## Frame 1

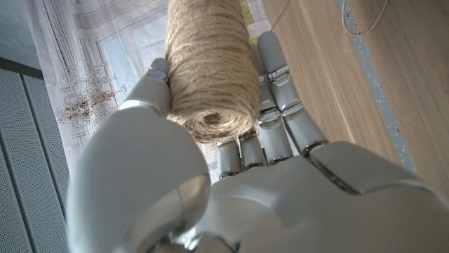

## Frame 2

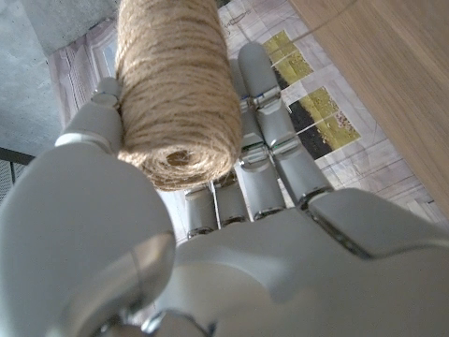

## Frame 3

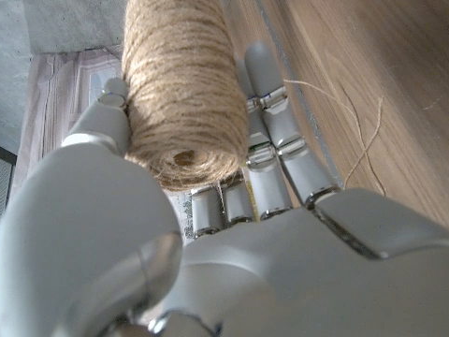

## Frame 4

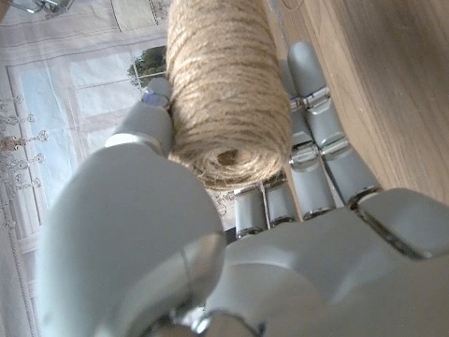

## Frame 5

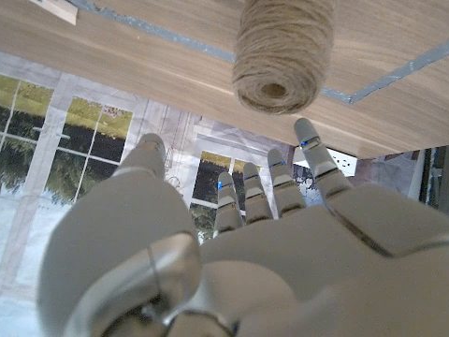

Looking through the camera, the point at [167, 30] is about twenty-eight centimetres away.
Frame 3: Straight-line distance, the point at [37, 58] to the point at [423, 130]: one hundred twenty-four centimetres.
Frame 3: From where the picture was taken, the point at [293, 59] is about forty-six centimetres away.
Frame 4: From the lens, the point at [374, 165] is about twenty-six centimetres away.
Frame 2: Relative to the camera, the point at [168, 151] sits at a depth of eight centimetres.
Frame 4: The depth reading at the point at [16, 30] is sixty-one centimetres.
